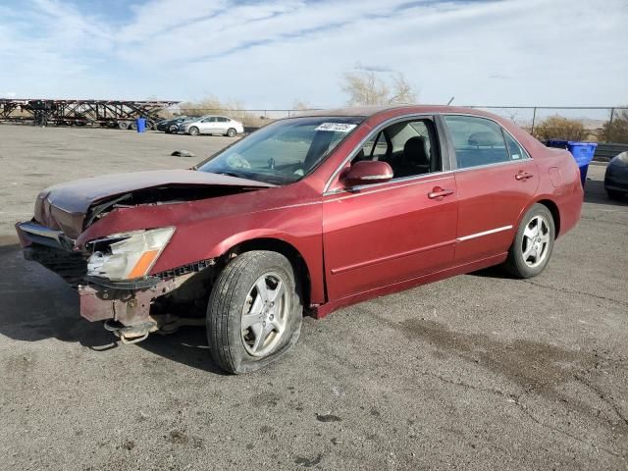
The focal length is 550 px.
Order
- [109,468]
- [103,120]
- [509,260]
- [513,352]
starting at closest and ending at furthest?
[109,468] < [513,352] < [509,260] < [103,120]

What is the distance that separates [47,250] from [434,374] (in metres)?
2.76

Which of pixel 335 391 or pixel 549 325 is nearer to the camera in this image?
pixel 335 391

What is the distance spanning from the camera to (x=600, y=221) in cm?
866

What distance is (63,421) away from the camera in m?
2.85

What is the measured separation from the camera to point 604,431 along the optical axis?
2861mm

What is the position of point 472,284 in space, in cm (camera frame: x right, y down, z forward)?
(151, 46, 526)

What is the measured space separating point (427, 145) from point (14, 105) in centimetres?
5101

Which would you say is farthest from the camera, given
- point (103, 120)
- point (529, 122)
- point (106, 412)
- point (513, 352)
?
point (103, 120)

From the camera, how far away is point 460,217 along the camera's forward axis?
175 inches

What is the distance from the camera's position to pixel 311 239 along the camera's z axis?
3578 mm

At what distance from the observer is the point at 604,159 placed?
21.6 metres

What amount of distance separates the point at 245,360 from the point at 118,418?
0.79 metres

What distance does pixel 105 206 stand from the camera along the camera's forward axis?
3328mm

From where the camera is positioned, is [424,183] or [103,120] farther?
[103,120]

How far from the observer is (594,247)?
6.87 metres

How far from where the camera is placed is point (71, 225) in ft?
11.1

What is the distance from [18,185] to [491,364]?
9.82 meters

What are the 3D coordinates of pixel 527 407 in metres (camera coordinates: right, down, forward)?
(1.19, 0.96, 3.08)

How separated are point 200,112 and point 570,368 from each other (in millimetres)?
59674

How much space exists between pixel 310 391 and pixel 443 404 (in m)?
0.75

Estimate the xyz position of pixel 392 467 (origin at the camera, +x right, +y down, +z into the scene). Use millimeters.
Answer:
(362, 1064, 2537)

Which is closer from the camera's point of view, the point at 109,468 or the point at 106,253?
the point at 109,468
